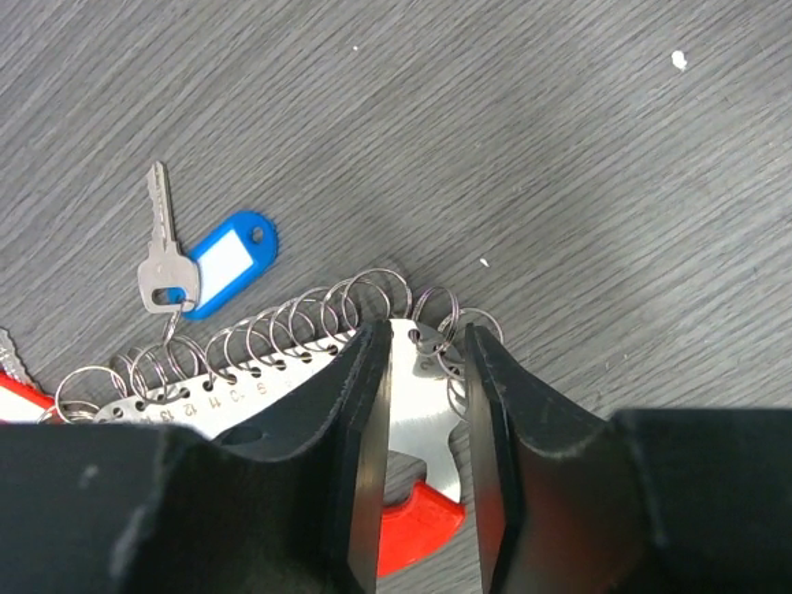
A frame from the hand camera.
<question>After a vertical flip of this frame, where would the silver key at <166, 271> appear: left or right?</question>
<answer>left</answer>
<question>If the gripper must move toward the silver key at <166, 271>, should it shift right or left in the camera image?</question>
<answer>left</answer>
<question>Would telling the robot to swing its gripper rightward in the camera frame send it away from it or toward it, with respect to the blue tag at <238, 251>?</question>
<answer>away from it</answer>
